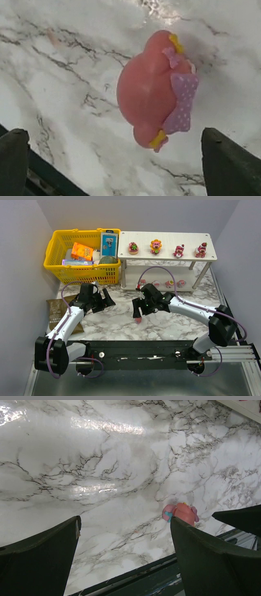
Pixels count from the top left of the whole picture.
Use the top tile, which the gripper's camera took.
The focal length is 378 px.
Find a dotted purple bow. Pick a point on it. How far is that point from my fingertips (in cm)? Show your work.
Where the fingertips would meet: at (113, 135), depth ~ 14.9 cm
Dotted purple bow: at (181, 104), depth ~ 17.7 cm
Forward = object depth - fingertip depth = 17.7 - 14.9 = 2.8 cm
Right of the fingertips ~ 3.1 cm
Down from the fingertips ~ -1.1 cm
Total distance = sqrt(forward**2 + right**2 + down**2) = sqrt(2.8**2 + 3.1**2 + (-1.1)**2) = 4.3 cm
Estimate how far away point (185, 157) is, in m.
0.244
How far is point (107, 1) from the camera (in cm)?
22.9
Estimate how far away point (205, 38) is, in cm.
21.3
